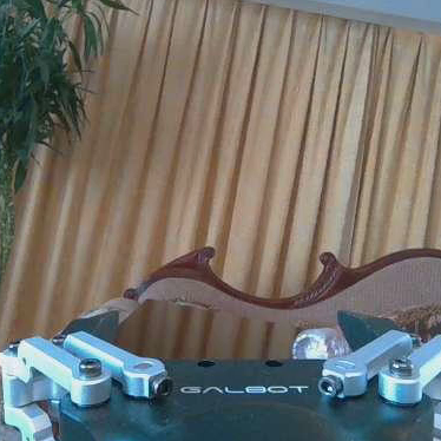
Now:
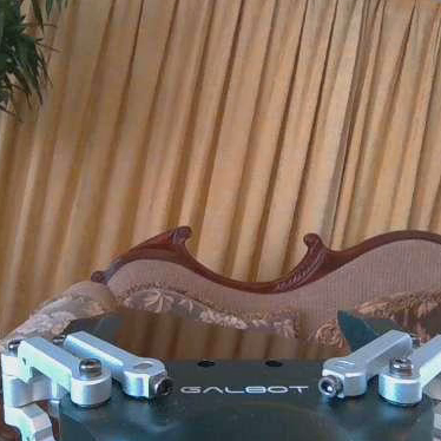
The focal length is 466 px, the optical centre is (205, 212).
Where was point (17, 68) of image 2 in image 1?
[59, 109]
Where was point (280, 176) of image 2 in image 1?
[298, 201]
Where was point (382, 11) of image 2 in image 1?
[391, 46]
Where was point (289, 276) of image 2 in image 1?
[306, 293]
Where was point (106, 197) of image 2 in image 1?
[137, 223]
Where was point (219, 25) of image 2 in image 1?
[239, 64]
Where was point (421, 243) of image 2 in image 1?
[433, 260]
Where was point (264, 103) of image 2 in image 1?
[282, 133]
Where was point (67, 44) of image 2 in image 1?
[102, 86]
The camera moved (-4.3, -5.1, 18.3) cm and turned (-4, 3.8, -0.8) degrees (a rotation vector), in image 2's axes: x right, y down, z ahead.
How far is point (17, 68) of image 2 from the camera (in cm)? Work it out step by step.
Match in image 1: (59, 109)
Lens distortion: small
Without the rotation = (59, 109) rotated by (4, -3.8, 0.8) degrees = (23, 69)
Parallax in x = 23 − 17 = 6 px, too small to triangulate
Estimated depth ≈ 201.0 cm
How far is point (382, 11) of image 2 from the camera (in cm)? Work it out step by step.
Match in image 1: (391, 46)
Lens distortion: small
Without the rotation = (391, 46) rotated by (4, -3.8, 0.8) degrees = (363, 15)
Parallax in x = 363 − 382 = -19 px
Pixels from centre = 363 − 205 = 158 px
Depth = (focal length × move right − pixels from centre × move ahead) ÷ parallax = (466 × (-4.3) − 158 × 18.3) ÷ (-19) = (-2003.8 − 2891.4) ÷ (-19) = -4895.2 ÷ (-19) = 257.6 cm
